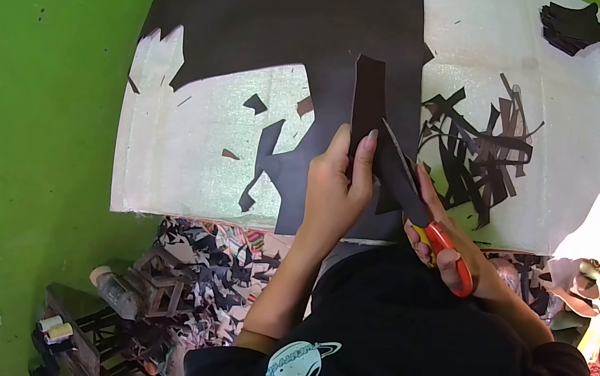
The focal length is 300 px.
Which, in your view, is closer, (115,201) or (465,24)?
(465,24)

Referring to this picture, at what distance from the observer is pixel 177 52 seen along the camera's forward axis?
2.010 feet

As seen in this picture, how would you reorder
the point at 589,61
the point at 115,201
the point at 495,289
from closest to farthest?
1. the point at 495,289
2. the point at 589,61
3. the point at 115,201

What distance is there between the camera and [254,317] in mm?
339

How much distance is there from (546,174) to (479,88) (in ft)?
0.672

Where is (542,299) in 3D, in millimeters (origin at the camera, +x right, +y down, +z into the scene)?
(1062, 506, 922)

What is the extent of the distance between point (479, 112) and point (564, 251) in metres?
0.320

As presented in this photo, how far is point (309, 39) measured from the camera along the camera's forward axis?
1.721ft

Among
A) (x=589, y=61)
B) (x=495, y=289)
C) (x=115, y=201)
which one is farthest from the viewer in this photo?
(x=115, y=201)

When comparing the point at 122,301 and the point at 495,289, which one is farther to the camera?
the point at 122,301

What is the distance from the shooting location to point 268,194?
0.538 metres

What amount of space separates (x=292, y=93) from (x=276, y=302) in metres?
0.373

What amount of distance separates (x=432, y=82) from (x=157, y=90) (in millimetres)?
598

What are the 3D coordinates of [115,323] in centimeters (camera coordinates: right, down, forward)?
(-93.8, 64.9, 115.2)

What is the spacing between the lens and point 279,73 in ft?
1.775

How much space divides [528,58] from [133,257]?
1737mm

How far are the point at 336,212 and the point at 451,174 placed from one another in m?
0.298

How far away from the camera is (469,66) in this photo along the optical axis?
1.467ft

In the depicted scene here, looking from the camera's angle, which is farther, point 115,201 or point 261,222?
point 115,201

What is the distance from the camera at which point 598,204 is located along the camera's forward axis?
353 mm

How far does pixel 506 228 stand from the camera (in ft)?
1.381

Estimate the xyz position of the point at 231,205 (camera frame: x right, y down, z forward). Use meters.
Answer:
(-0.132, 0.034, 0.557)

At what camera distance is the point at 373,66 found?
23.5cm
